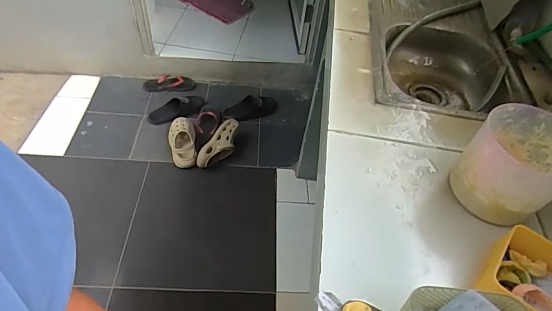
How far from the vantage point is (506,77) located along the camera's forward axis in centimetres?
98.5

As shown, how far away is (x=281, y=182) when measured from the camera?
1720 millimetres

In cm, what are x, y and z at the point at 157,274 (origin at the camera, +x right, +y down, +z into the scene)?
(-49.4, 49.6, 153.5)

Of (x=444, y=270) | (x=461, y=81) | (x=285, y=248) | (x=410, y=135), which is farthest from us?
(x=285, y=248)

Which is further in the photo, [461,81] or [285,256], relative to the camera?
[285,256]

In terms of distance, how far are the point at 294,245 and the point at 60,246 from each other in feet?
4.182

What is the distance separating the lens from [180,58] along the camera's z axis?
81.69 inches

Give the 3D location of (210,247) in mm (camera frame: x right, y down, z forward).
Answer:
(-281, 397, 1590)

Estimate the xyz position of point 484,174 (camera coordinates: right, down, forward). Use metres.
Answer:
(0.339, 0.031, 0.598)

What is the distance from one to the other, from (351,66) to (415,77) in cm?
31.0

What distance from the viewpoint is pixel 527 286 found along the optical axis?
55.0 centimetres

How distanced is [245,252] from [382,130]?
963 mm

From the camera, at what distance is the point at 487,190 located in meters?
0.611

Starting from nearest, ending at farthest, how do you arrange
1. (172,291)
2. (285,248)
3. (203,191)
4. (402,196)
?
(402,196), (172,291), (285,248), (203,191)

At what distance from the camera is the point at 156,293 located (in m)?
1.356

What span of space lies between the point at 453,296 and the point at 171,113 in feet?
5.494

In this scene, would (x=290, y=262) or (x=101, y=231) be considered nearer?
(x=290, y=262)

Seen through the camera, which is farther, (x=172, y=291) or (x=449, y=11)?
(x=172, y=291)

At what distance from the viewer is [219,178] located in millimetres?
1700

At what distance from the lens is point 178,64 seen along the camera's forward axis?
82.43 inches

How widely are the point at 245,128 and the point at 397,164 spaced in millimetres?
1252

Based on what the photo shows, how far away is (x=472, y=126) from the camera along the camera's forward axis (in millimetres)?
818

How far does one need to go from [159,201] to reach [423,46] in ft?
4.132
